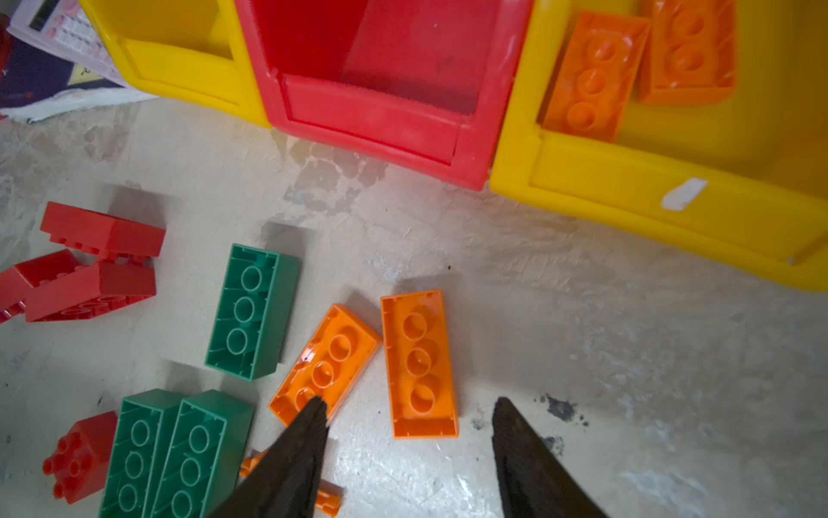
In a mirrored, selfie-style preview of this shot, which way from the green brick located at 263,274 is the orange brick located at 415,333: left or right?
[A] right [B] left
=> B
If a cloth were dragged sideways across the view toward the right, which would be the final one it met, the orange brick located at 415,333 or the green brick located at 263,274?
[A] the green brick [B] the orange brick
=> B
